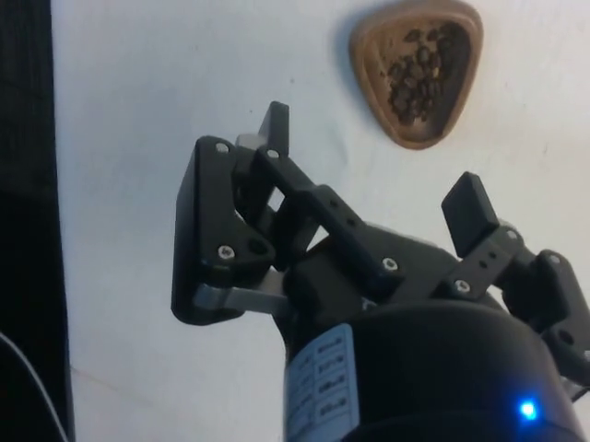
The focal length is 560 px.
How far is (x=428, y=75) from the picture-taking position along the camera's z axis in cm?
34.9

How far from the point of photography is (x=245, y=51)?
35.9cm

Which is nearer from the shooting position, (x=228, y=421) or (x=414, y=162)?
(x=414, y=162)

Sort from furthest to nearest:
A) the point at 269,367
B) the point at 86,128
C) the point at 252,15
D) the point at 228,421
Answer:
1. the point at 228,421
2. the point at 269,367
3. the point at 86,128
4. the point at 252,15

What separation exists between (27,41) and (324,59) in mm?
957

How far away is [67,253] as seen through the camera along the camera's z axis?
0.493 metres

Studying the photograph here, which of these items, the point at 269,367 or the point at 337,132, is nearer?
the point at 337,132

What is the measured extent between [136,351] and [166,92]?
29.6cm

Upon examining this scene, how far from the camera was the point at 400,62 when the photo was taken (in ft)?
1.143

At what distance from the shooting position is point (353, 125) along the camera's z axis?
385mm

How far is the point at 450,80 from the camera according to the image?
0.344 m

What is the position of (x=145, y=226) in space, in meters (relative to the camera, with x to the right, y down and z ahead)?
(-0.125, -0.003, 0.464)

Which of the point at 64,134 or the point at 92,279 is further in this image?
the point at 92,279

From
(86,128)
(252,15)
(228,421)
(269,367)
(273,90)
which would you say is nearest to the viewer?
(252,15)

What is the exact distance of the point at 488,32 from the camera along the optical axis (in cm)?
33.7

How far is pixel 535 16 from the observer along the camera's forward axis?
12.92 inches

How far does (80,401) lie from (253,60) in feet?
1.528

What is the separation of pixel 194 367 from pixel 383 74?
36.7 centimetres

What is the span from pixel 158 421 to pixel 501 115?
19.85 inches

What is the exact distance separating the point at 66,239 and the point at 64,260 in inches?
1.03

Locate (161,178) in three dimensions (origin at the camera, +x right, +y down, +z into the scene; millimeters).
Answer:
(-103, -40, 430)

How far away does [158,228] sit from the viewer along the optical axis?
18.26 inches

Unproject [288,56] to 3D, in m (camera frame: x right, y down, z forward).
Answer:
(-0.006, -0.111, 0.358)
